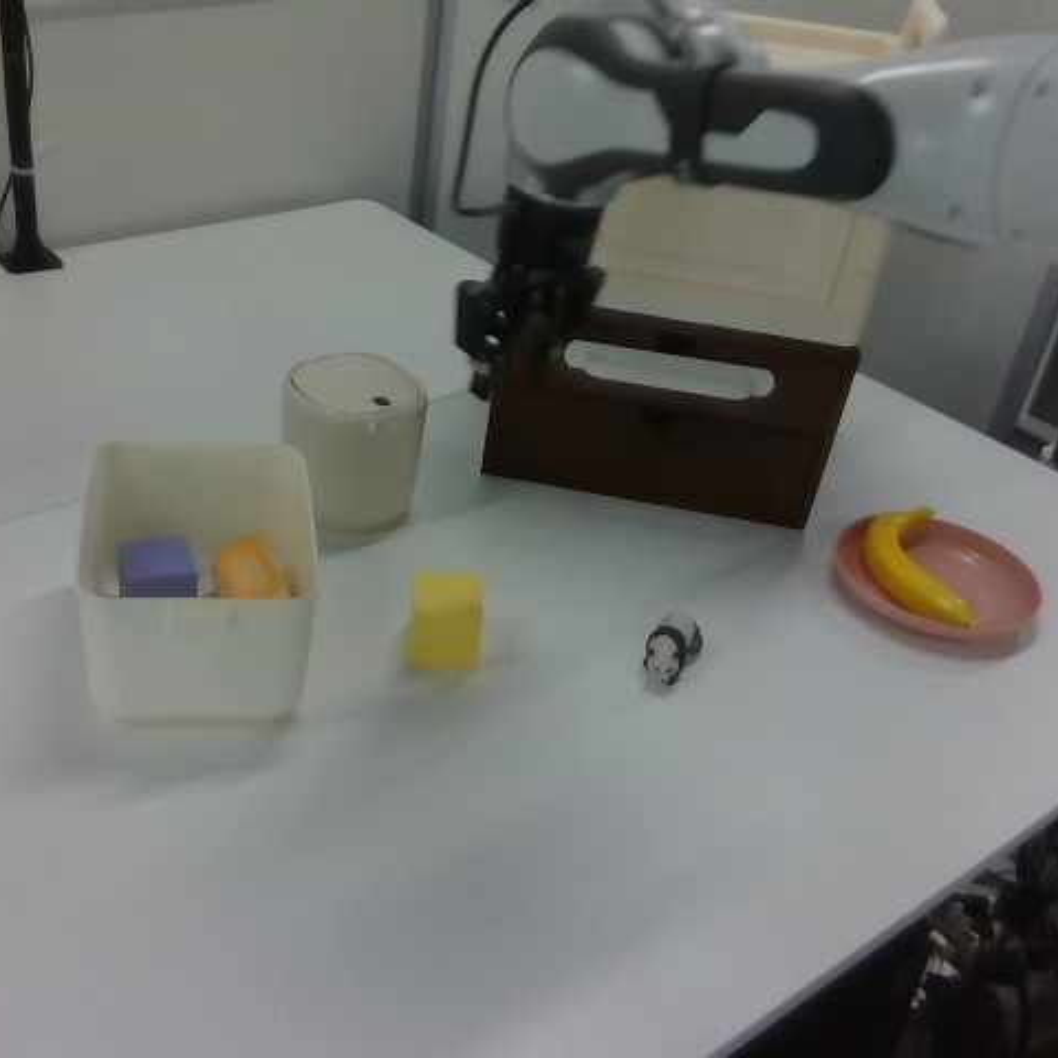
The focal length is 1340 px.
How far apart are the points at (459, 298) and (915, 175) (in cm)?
39.5
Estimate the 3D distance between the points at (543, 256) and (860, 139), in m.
0.330
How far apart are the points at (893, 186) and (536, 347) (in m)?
0.430
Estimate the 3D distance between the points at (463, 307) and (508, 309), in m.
0.037
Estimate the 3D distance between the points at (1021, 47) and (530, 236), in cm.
38.3
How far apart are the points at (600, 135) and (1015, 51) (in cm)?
22.2
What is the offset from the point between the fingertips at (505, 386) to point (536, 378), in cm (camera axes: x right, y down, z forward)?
2.6, -0.8, 0.7
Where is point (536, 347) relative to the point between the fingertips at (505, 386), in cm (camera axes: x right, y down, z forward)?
2.5, -3.2, -0.2
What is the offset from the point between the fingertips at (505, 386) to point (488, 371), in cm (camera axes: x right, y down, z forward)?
-1.7, -0.8, -3.8
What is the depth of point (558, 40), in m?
0.795
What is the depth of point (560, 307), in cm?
104.9
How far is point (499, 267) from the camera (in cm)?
101.1
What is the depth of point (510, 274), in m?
1.004
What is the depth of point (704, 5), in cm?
85.3
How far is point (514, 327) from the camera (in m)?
1.030
